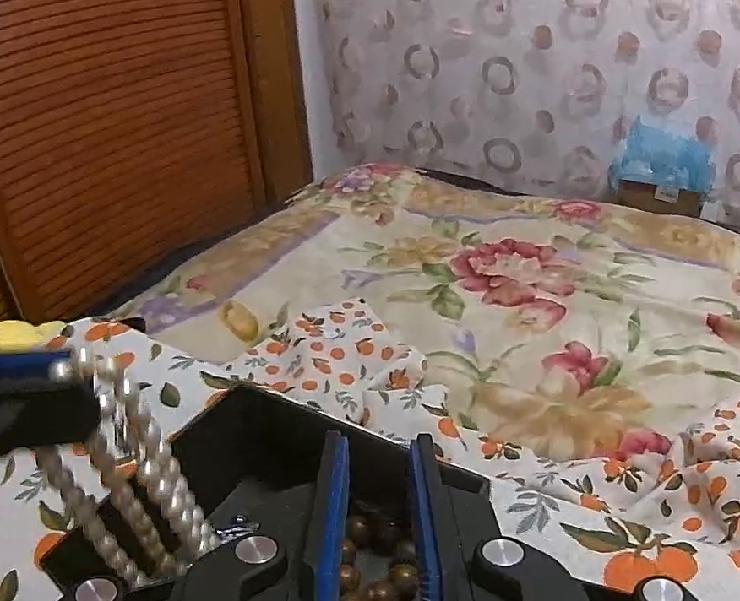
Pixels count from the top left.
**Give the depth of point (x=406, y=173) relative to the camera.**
1.404 m

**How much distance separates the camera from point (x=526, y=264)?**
1.020 m

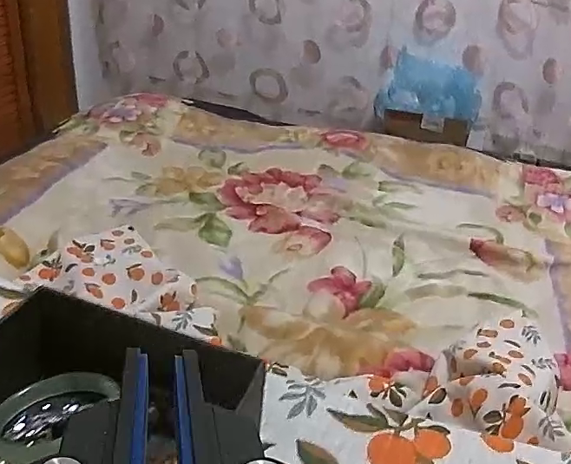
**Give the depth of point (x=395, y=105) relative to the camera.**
1.874 m

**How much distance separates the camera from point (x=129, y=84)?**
2.216 m

